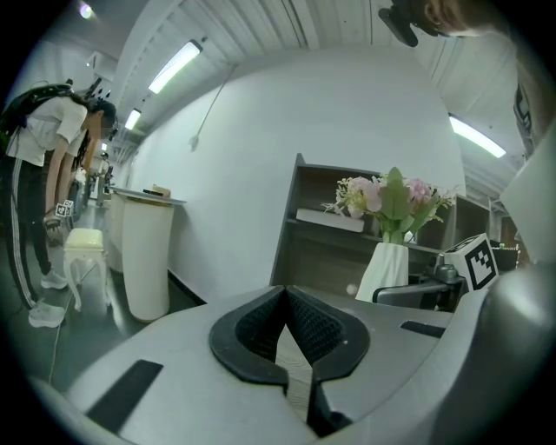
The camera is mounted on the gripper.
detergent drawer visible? nope
Is there a vase in this image? yep
